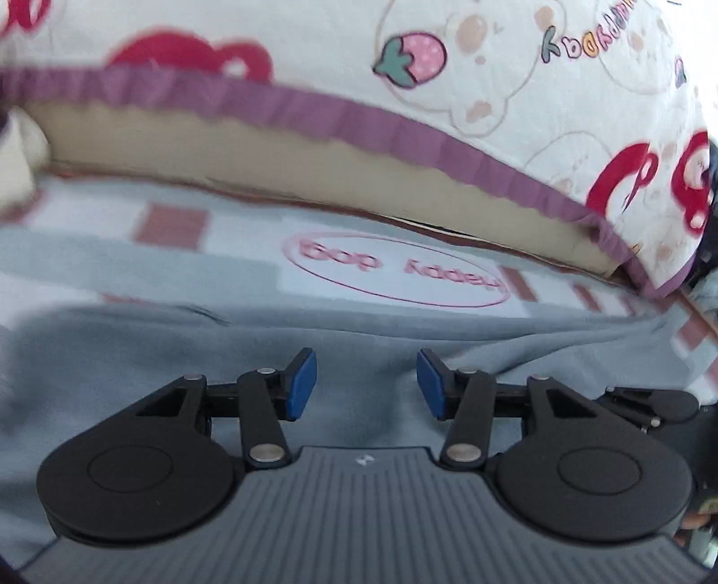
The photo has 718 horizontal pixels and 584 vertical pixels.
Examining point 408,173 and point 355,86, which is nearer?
point 355,86

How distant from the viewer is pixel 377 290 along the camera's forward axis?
0.30m

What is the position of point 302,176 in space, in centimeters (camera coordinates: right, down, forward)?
(-6.7, -12.1, 35.6)

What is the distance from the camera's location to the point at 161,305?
0.21 m

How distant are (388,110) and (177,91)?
22.1 centimetres

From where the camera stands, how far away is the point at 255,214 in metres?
0.32

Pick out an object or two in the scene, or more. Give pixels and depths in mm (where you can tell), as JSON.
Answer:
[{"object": "puffy quilt", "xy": [494, 68], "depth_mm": 294}, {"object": "grey sweatshirt", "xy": [350, 342]}, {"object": "checked mat", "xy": [171, 225], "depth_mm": 268}]

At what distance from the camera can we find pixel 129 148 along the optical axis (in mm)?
284

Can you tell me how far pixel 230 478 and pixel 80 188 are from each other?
372 mm

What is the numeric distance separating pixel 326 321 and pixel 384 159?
206 mm

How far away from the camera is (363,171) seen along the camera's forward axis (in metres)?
0.37

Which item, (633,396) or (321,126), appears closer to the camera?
(633,396)

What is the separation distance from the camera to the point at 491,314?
329 millimetres

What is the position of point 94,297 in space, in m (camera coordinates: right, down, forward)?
(-0.195, 0.008, 0.187)

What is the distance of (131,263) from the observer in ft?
0.73

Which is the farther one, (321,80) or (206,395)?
(321,80)

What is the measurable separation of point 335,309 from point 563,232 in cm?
42.6

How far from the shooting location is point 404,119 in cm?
32.8
